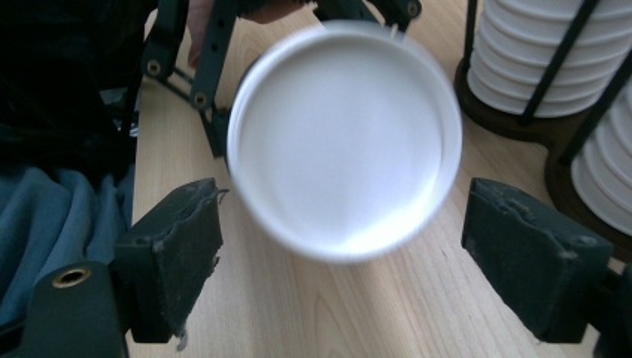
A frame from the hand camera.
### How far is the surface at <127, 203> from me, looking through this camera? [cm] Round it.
29 centimeters.

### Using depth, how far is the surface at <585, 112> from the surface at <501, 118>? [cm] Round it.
They're about 5 centimeters apart.

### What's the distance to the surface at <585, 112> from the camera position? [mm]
The camera is 211 millimeters from the surface at <585, 112>.

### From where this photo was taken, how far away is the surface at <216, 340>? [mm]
Somewhere near 193 millimeters.

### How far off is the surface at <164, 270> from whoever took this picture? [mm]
Looks like 64 millimeters.

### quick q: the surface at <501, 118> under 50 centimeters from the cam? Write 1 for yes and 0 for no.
1

